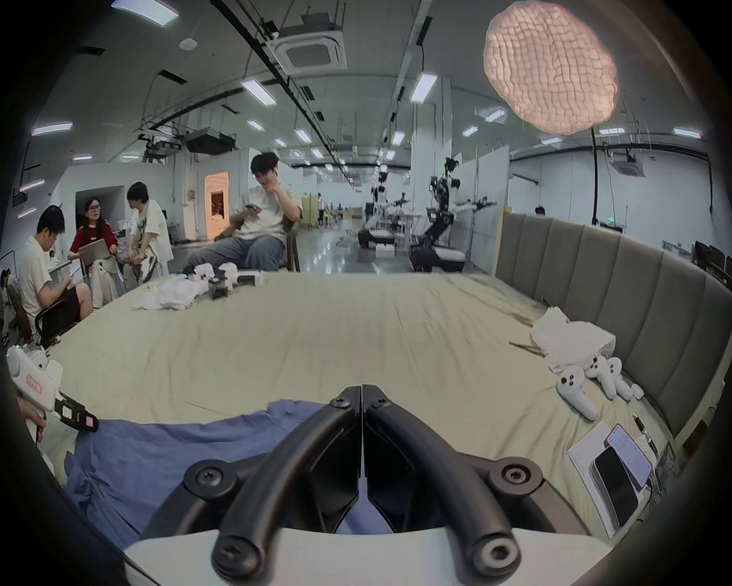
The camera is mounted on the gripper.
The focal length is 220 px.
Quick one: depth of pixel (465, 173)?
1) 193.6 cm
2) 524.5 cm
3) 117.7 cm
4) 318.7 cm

4) 318.7 cm

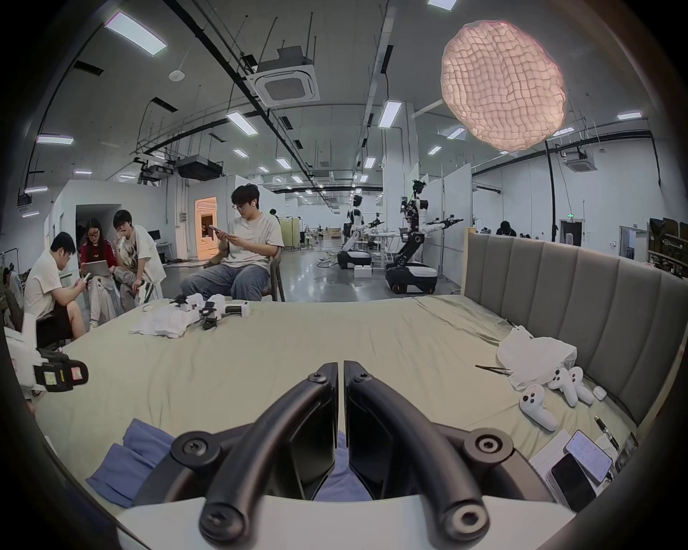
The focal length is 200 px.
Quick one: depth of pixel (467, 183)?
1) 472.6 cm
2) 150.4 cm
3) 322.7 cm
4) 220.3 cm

4) 220.3 cm

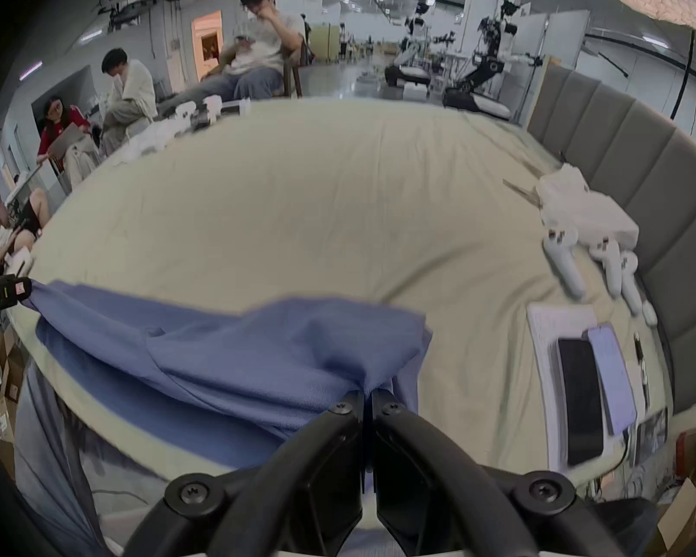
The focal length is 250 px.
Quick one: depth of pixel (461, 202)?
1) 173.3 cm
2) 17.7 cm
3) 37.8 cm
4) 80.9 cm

3) 37.8 cm

